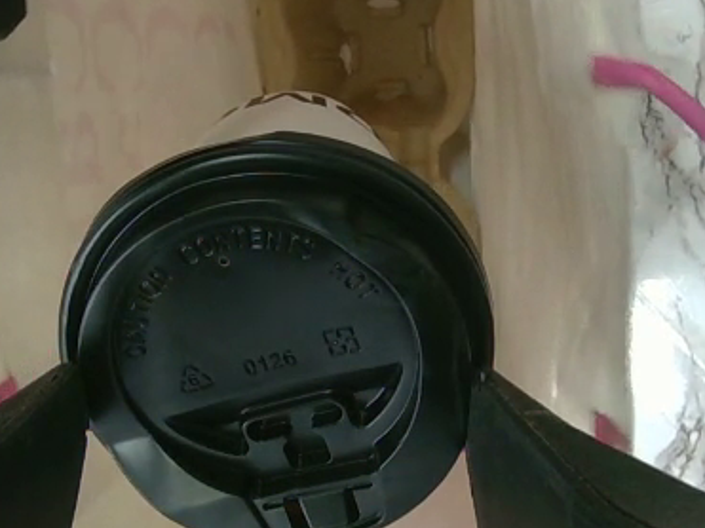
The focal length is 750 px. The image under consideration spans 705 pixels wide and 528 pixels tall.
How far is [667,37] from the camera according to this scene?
0.35 meters

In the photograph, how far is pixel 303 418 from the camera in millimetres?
144

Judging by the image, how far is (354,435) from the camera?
145 mm

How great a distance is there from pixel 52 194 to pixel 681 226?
28.9cm

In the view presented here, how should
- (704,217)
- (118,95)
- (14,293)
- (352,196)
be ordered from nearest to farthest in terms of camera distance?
(352,196)
(14,293)
(118,95)
(704,217)

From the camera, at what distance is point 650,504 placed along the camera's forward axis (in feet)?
0.26

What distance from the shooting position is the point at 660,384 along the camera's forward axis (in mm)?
384

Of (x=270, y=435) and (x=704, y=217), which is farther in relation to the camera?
(x=704, y=217)

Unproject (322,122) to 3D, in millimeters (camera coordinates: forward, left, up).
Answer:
(176, 7, 33)

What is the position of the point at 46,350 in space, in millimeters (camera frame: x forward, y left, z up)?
(193, 82, -23)

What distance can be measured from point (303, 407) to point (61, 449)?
0.04m

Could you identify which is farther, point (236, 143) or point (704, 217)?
point (704, 217)

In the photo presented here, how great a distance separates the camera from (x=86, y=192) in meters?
0.21

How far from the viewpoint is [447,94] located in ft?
1.14

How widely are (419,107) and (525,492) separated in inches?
10.54

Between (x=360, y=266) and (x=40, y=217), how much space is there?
104mm

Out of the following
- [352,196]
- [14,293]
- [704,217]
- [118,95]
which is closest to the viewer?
[352,196]

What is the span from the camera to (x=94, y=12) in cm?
21.4

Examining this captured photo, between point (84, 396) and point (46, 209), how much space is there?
0.259 feet

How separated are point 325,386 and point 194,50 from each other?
0.18 metres

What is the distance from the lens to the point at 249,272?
135 mm

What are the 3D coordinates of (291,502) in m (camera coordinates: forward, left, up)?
(0.146, 0.012, -0.047)

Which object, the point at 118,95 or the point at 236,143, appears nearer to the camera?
the point at 236,143
